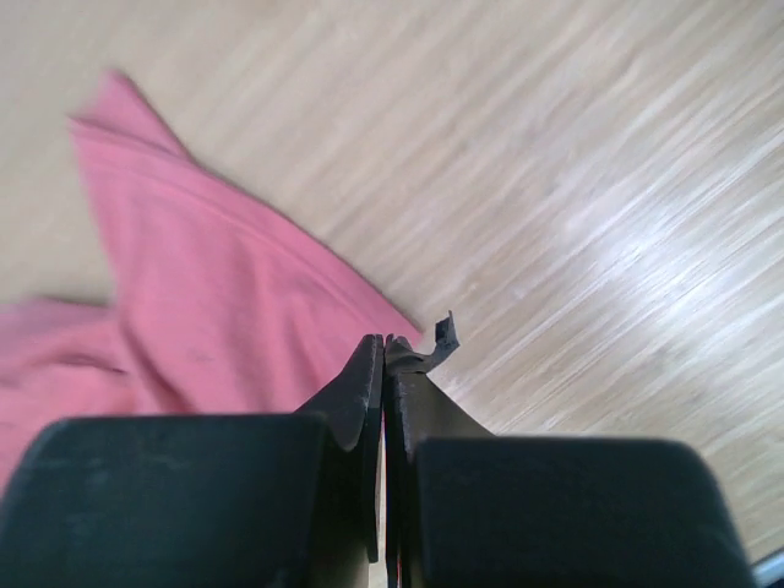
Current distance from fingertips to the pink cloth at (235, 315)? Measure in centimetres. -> 20.2
